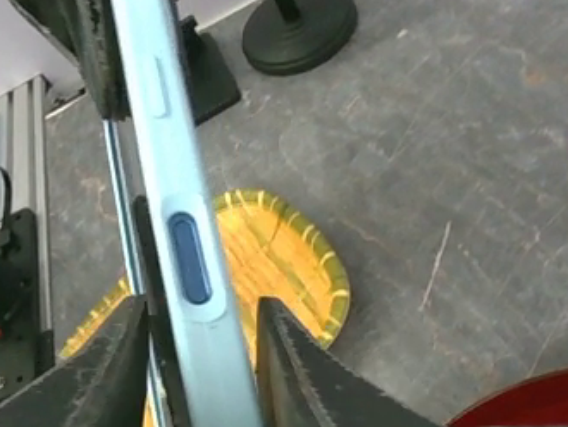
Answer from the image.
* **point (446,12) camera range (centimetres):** 59.5
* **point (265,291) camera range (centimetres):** 50.0
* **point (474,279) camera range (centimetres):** 45.6
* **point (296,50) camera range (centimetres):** 61.7
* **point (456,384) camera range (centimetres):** 42.3
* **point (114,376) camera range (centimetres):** 9.7
